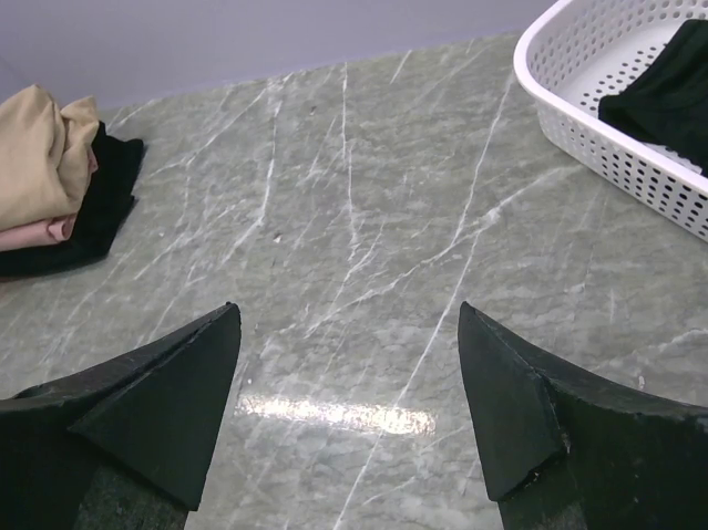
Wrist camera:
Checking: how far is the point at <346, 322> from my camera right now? roughly 41.4 cm
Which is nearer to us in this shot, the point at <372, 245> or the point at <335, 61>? the point at <372, 245>
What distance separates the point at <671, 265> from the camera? roughly 34.0 cm
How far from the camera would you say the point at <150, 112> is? roughly 71.8 cm
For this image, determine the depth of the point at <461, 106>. roughly 49.5 cm
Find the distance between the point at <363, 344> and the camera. roughly 39.8 cm
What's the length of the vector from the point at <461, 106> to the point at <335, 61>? roughly 22.1 cm
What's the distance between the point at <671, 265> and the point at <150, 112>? roughly 74.5 cm
